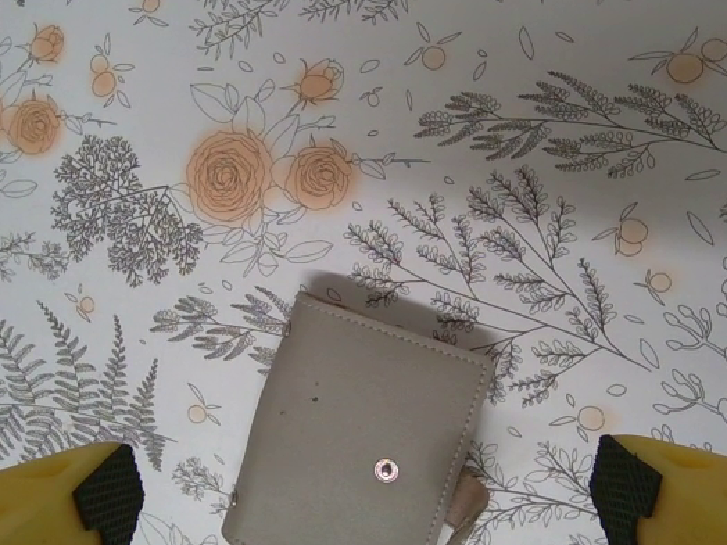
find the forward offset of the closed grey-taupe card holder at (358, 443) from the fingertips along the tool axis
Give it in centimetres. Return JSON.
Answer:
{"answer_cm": 8.5}
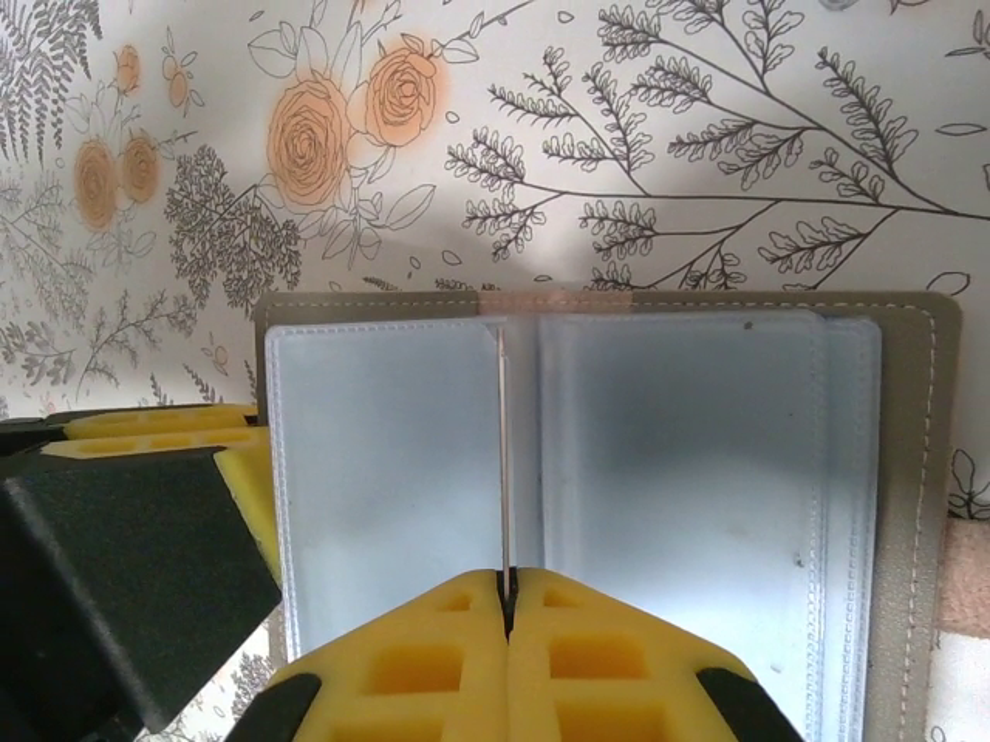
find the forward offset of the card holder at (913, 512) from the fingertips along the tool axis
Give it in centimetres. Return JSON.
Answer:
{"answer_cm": 2.1}
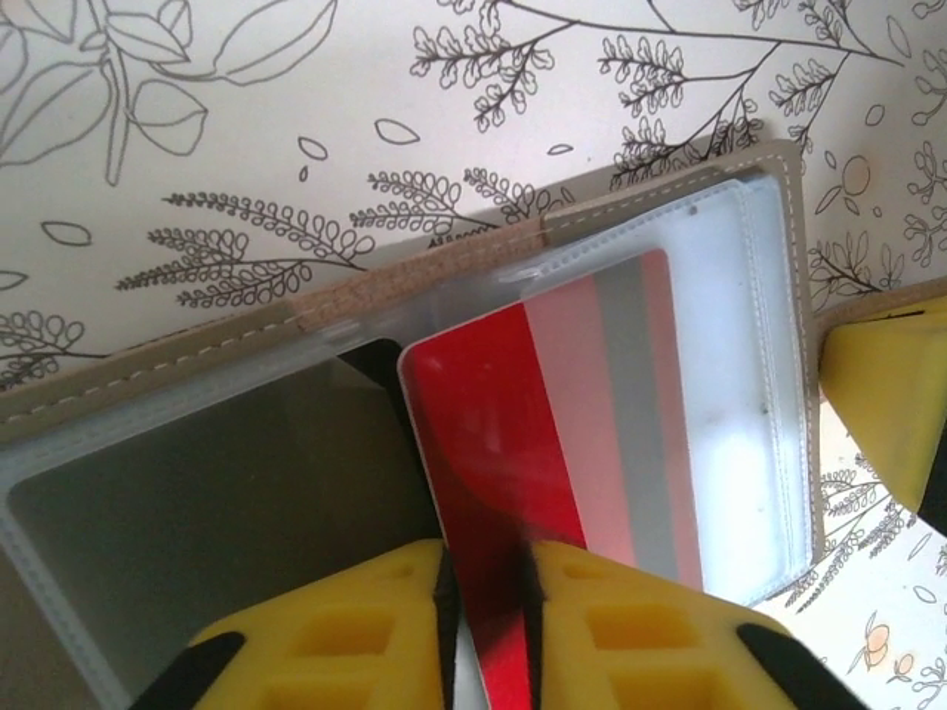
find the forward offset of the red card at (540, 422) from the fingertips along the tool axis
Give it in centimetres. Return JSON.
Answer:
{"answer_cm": 0.7}
